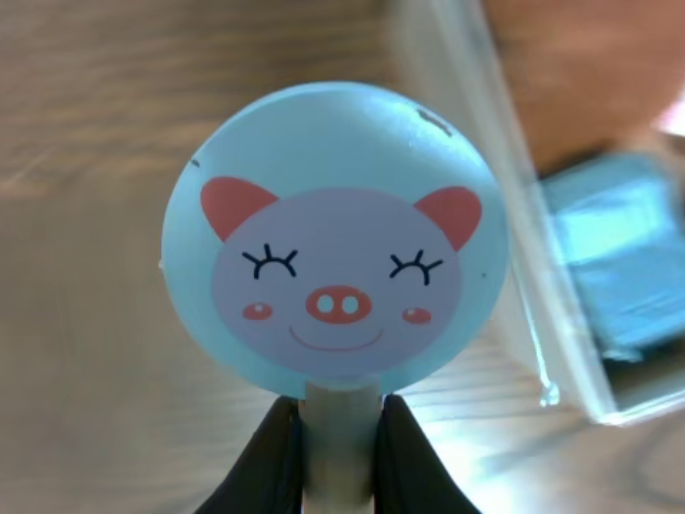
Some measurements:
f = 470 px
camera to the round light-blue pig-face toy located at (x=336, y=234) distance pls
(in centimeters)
Roughly 6.7 centimeters from the viewpoint.
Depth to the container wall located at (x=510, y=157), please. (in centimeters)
That's 16.9 centimeters.
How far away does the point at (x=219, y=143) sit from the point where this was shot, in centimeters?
Close to 6.2 centimeters.
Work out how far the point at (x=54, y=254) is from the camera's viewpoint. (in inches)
The point at (x=54, y=254) sits about 10.1 inches away.
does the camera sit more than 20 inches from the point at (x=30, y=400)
nope
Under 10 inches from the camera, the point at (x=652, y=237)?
yep
